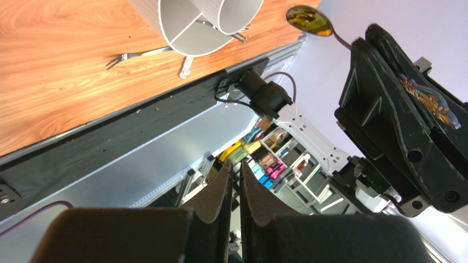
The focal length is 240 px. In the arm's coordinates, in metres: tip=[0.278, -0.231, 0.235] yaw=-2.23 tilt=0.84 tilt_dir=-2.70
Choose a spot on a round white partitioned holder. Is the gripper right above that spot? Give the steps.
Round white partitioned holder: pixel (171, 15)
Going straight down, the gripper lands: above the image
Offset right in the image ≈ 0.057 m
Offset up in the image ≈ -0.021 m
Image right, in the arm's axes = (cos(yaw), sin(yaw)) = (cos(-2.23), sin(-2.23)) = (-0.612, -0.790)
Image up, in the arm's axes = (-sin(yaw), cos(yaw)) = (0.790, -0.612)
Move = offset right * image right + offset up * image up = 0.057 * (-0.612, -0.790) + (-0.021) * (0.790, -0.612) = (-0.051, -0.032) m
Target = tip + move = (0.278, -0.231) + (-0.051, -0.032) = (0.227, -0.263) m
Length of the move = sqrt((-0.051)^2 + (-0.032)^2) = 0.060 m
Lined up (within 0.02 m)? 0.060 >= 0.02, so no
